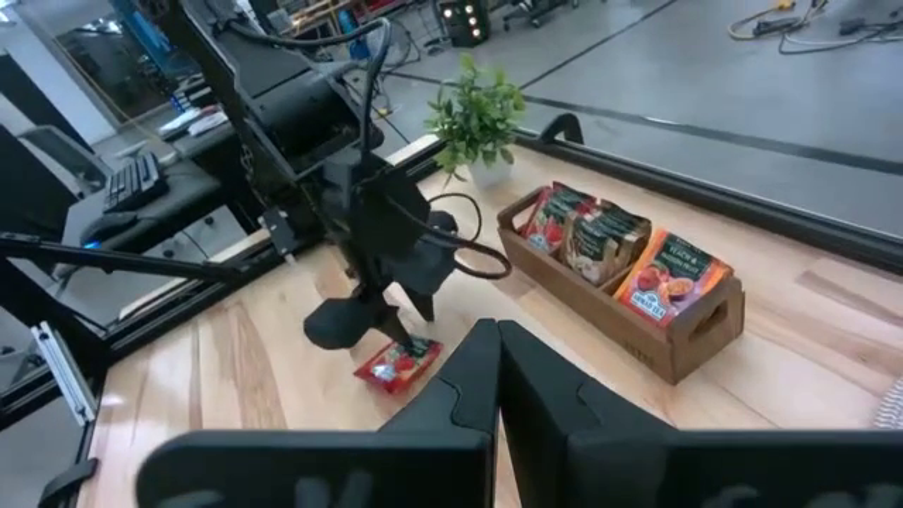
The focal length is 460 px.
Question: Do you know how wide the orange packet at pixel (x=675, y=274) is?
Answer: 5.7 centimeters

Question: How far is the orange packet at pixel (x=675, y=274) away from the red packet at pixel (x=392, y=369)?
Answer: 28.0 centimeters

Question: In this picture, how far from the camera is the red packet at pixel (x=392, y=369)?
Answer: 47.0 centimeters

